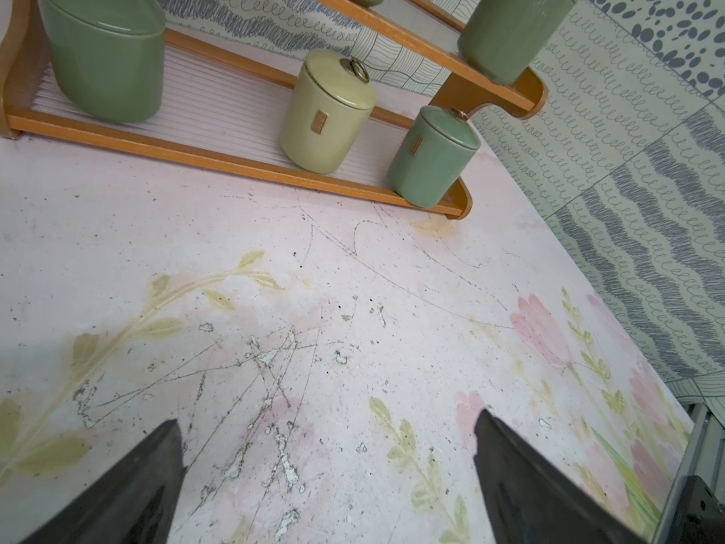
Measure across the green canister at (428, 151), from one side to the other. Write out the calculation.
Physical size ≈ 7.6 cm
Edge pixels: (406, 135), (460, 174)
Size in pixels = √((460 - 406)² + (174 - 135)²) = 67 px
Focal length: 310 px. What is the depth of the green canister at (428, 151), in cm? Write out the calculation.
Distance = focal length × physical size / size in pixels = 310 × 7.6 / 67 = 35.2 cm
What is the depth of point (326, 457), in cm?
21.8
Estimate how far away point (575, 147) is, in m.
0.63
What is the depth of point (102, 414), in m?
0.18
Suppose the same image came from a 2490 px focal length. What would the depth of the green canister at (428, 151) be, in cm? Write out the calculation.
Distance = focal length × physical size / size in pixels = 2490 × 7.6 / 67 = 282.4 cm
